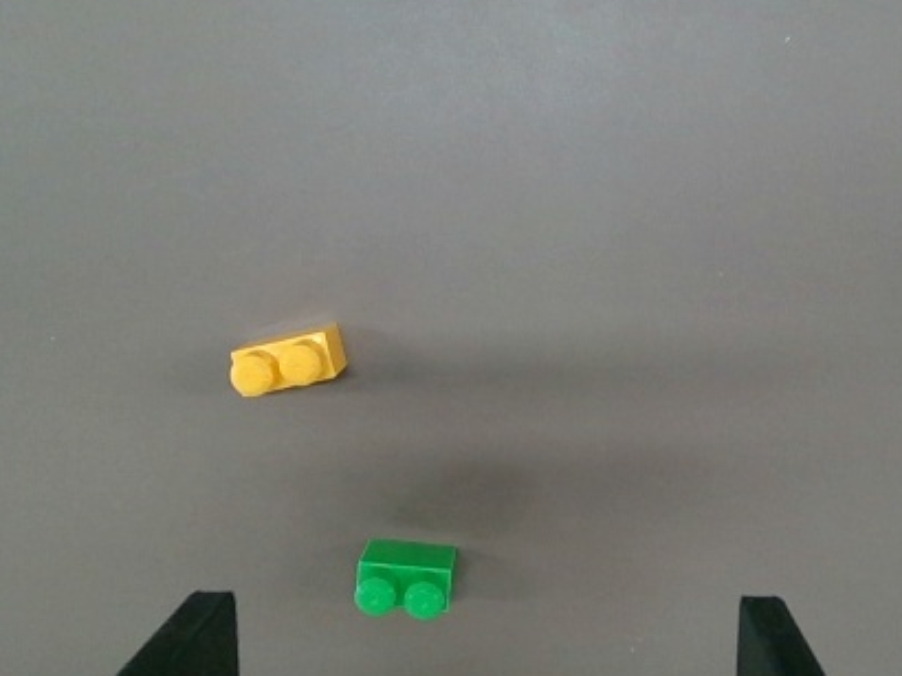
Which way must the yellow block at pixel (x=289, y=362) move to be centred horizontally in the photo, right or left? right
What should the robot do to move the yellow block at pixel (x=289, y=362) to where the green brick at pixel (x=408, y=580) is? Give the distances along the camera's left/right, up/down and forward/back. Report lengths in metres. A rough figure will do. 0.07 to the right, 0.15 down, 0.03 forward
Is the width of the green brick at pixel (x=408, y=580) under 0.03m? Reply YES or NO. NO
